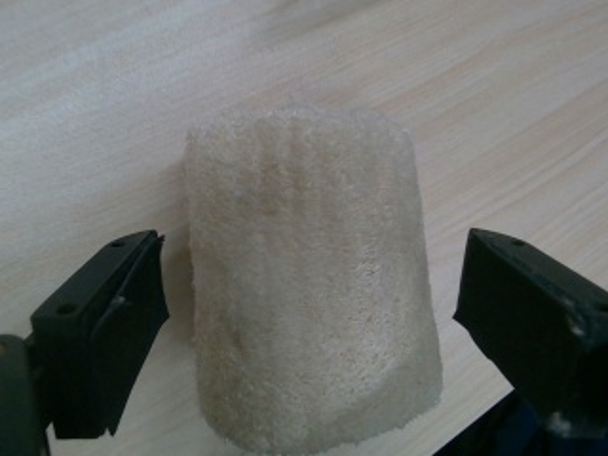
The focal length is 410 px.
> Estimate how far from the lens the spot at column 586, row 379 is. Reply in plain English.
In camera coordinates, the spot at column 586, row 379 has a depth of 7.0 cm.
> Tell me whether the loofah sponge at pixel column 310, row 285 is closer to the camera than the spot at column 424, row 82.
Yes.
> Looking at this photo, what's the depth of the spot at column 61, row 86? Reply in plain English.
The depth of the spot at column 61, row 86 is 11.5 cm.
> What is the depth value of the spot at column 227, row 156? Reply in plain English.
From where the picture was taken, the spot at column 227, row 156 is about 9.5 cm away.
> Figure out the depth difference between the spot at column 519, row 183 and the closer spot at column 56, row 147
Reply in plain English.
How much farther the spot at column 519, row 183 is than the spot at column 56, row 147 from the camera: 7.3 cm.
